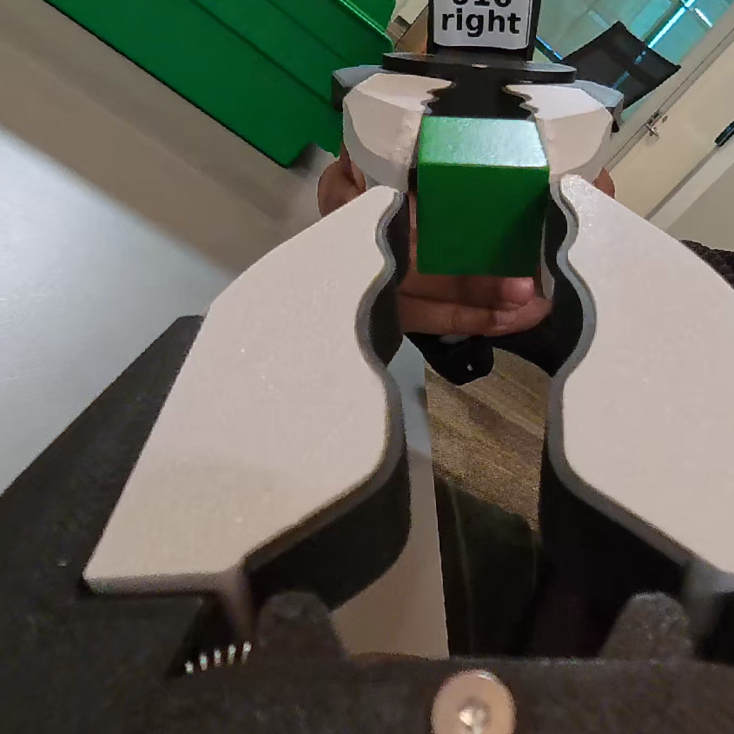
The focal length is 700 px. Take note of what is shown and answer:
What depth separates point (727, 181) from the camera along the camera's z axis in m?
2.822

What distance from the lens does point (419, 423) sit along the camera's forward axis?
12.61 inches

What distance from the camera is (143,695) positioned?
0.198ft

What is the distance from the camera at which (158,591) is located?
7.1cm

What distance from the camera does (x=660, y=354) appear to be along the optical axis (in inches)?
3.22

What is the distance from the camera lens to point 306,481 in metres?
0.077

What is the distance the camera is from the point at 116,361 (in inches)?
9.33

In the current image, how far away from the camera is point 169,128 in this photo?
363mm

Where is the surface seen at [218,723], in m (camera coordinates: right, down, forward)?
(-0.009, 0.024, 0.058)

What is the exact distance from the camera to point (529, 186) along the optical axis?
12.7 cm
